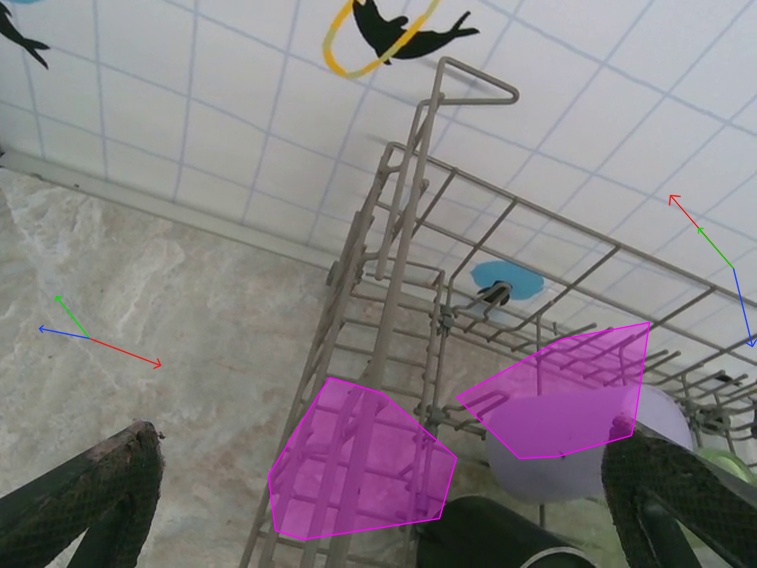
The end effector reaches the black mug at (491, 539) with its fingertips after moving seven centimetres to the right, nineteen centimetres down and eleven centimetres forward.
